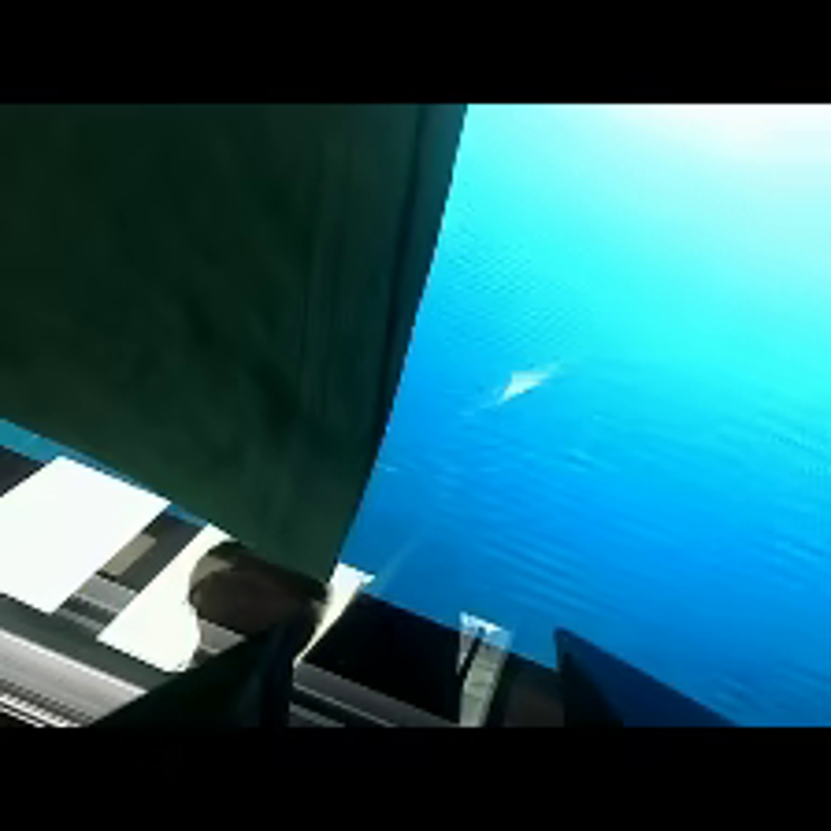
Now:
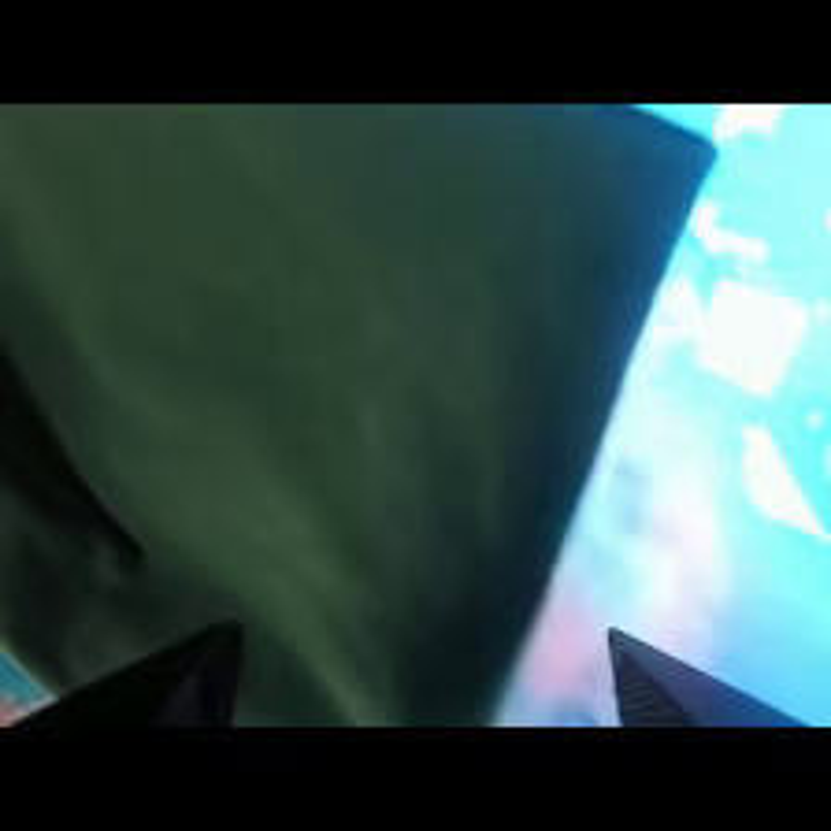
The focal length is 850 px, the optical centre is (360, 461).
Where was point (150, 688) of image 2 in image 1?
on the gripper
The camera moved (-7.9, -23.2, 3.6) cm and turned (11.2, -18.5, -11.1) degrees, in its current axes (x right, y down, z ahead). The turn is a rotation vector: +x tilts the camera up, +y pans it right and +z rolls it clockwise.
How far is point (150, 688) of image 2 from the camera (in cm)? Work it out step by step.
Same point in image 1: it moves with the camera, so can't triangulate
Depth by eye ≈ 12.8 cm
